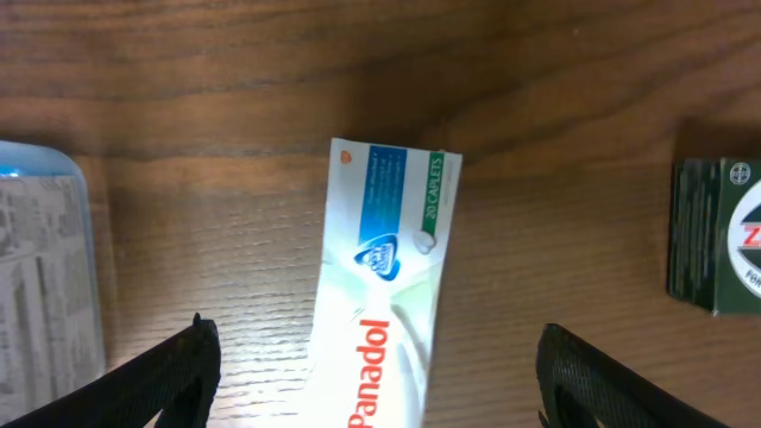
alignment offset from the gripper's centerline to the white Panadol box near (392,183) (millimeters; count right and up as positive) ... 6, 20
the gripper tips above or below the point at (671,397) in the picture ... above
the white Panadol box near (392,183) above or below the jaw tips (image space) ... above
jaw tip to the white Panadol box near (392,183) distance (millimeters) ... 69
